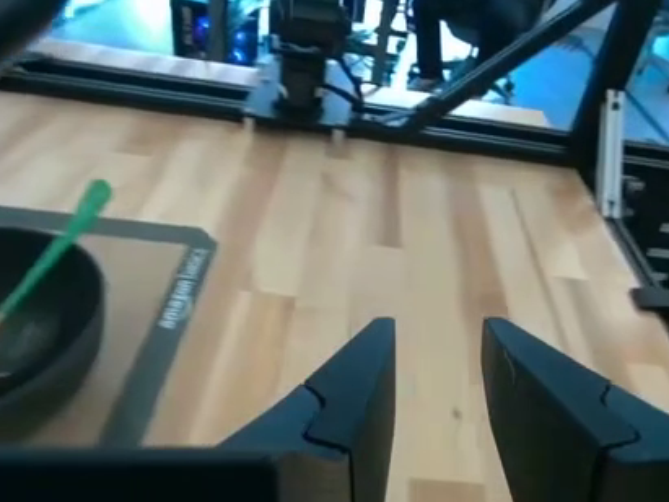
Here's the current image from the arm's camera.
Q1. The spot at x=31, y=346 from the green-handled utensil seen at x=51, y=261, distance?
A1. 55 mm

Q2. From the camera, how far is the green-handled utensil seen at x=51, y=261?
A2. 335 mm

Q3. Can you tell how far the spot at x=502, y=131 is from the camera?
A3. 674 mm

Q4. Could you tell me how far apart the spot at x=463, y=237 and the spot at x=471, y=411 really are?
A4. 205 mm

